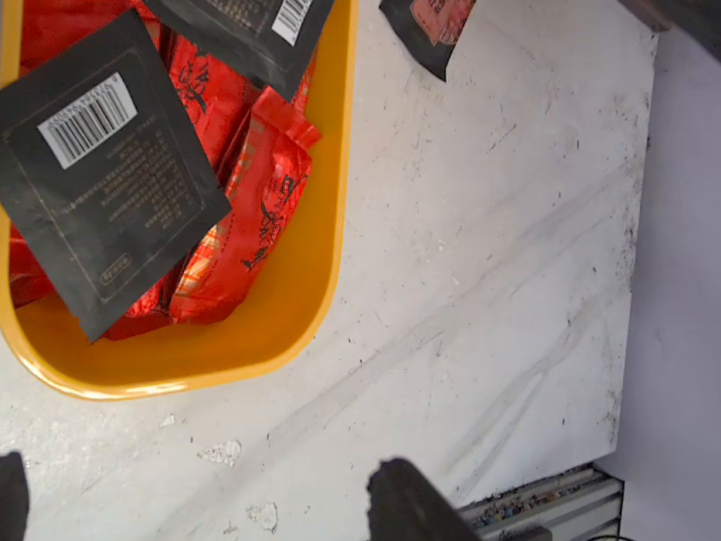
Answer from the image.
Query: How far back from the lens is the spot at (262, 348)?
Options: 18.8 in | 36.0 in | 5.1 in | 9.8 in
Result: 9.8 in
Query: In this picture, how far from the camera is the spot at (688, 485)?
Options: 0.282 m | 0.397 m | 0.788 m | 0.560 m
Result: 0.788 m
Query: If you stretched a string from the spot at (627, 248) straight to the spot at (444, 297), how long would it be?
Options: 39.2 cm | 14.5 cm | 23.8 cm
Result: 39.2 cm
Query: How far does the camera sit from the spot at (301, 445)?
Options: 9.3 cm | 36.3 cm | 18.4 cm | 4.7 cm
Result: 36.3 cm
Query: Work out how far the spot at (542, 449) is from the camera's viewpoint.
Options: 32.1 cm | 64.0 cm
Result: 64.0 cm
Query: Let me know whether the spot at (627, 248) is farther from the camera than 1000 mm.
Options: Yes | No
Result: No
